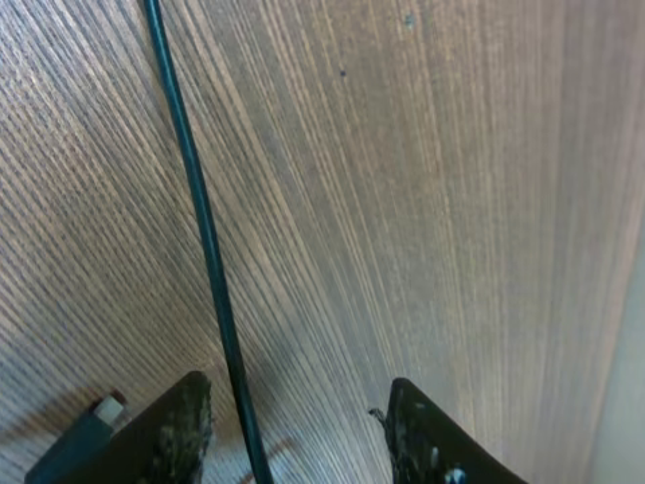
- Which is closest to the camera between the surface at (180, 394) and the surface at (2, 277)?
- the surface at (180, 394)
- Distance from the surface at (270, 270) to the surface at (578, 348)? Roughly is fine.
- approx. 281 mm
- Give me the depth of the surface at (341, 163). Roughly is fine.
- approx. 148 mm
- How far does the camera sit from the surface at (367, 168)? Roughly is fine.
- approx. 155 mm
